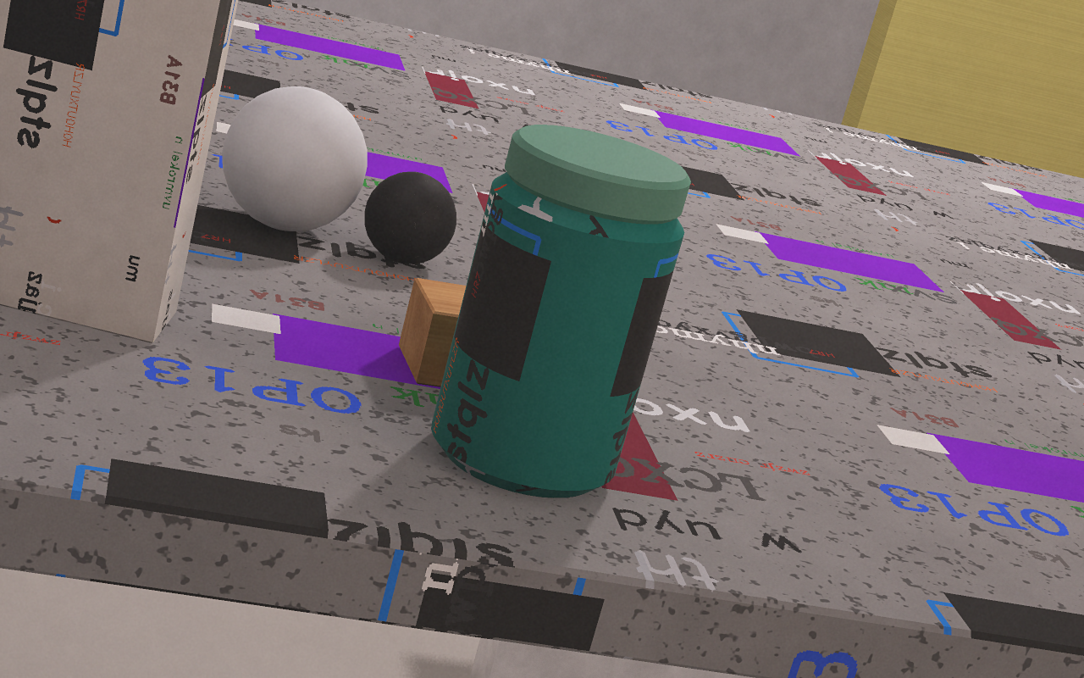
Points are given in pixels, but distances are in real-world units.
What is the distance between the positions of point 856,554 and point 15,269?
12.85 inches

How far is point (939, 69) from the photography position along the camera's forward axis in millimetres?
2483

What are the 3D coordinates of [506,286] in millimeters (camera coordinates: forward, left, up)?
(626, 12, 18)

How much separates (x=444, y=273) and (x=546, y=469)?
0.796 feet

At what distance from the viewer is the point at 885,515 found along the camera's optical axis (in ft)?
2.353

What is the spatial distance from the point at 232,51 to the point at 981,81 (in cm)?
153.3

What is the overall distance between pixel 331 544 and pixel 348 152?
29.6 centimetres

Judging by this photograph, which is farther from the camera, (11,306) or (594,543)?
(11,306)

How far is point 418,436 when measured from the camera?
2.211 ft

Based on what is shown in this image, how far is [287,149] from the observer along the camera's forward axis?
2.708ft

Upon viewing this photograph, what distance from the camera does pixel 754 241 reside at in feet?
3.520

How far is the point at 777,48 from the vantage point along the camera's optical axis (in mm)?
3963

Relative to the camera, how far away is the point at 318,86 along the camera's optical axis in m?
1.163

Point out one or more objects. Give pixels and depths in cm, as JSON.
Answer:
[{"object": "ball", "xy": [295, 158], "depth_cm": 82.6}]

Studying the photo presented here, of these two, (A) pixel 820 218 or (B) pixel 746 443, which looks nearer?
(B) pixel 746 443

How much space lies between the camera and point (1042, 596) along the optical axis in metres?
0.681

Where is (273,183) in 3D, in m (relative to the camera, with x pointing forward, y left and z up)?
(0.829, 0.120, 0.070)

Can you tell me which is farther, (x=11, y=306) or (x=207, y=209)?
(x=207, y=209)
